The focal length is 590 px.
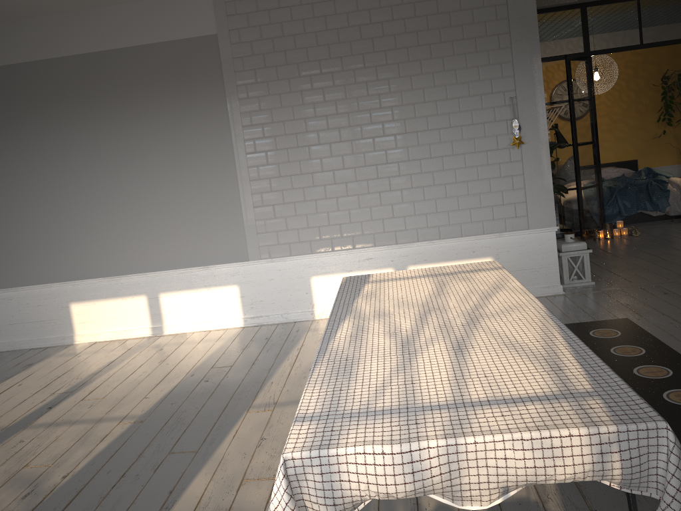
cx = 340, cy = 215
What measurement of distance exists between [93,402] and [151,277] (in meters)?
1.64

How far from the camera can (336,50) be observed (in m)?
5.07

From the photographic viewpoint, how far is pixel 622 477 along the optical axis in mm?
1212

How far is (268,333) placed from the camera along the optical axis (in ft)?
16.7

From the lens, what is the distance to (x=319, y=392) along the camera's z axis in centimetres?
158

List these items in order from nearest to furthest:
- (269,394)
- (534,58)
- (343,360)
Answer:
1. (343,360)
2. (269,394)
3. (534,58)

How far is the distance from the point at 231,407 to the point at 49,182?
3110mm

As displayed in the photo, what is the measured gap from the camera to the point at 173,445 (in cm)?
315

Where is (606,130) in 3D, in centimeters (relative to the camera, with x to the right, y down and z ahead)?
(461, -148, 1021)

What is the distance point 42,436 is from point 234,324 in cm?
210

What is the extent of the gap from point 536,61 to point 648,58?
252 inches

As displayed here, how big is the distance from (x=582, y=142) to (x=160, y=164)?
5.14 m

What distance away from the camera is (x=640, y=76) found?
33.1 ft

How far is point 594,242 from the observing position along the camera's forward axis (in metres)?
7.27

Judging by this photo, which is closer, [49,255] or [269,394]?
[269,394]

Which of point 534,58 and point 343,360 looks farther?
point 534,58

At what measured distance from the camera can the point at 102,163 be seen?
5.36 m

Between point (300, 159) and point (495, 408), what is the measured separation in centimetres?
401

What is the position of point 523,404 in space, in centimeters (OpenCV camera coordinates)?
(42, 44, 136)

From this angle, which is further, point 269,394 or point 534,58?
point 534,58

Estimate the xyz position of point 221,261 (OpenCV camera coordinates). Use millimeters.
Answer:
(-1083, 418, 5368)

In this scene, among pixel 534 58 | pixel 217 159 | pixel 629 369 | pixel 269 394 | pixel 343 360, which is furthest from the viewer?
pixel 217 159

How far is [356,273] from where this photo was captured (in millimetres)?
5281
